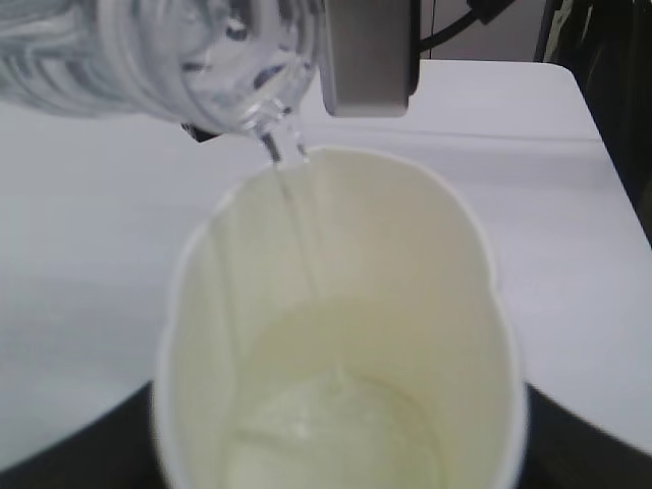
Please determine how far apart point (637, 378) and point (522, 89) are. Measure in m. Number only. 0.310
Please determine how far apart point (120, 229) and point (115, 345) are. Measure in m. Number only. 0.095
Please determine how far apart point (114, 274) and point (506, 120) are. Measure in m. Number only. 0.317
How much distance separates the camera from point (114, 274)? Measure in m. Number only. 0.284
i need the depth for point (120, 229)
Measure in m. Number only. 0.317
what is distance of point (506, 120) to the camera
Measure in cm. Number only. 41.2
